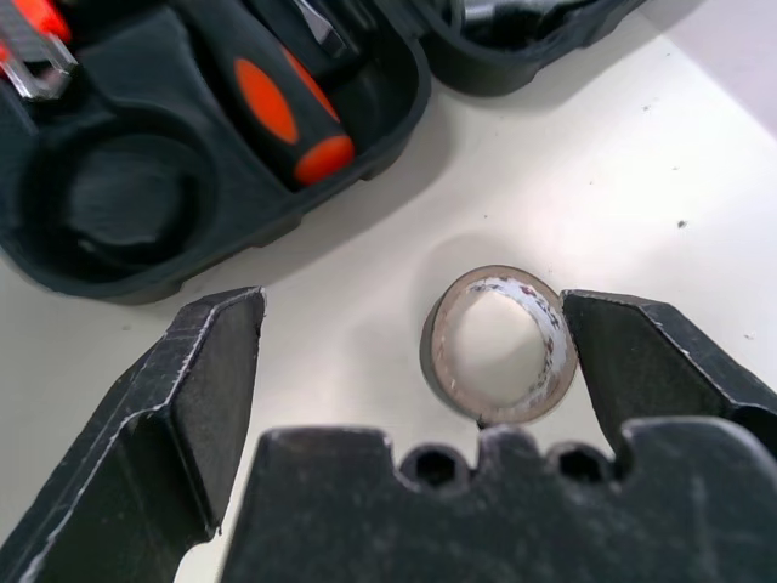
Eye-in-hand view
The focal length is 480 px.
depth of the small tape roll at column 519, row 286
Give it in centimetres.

16.4

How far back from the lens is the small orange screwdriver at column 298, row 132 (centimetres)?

15.2

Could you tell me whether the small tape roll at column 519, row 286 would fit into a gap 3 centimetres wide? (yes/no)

no

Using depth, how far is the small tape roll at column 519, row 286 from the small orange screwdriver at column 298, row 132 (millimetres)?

88

